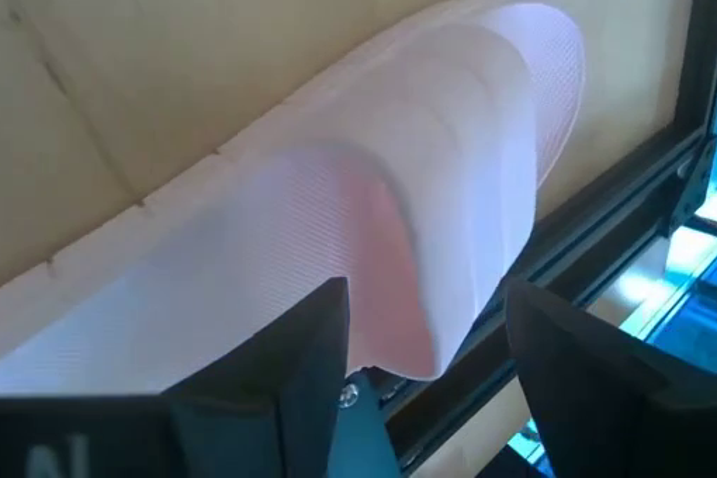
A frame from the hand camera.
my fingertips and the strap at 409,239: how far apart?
3.1 centimeters
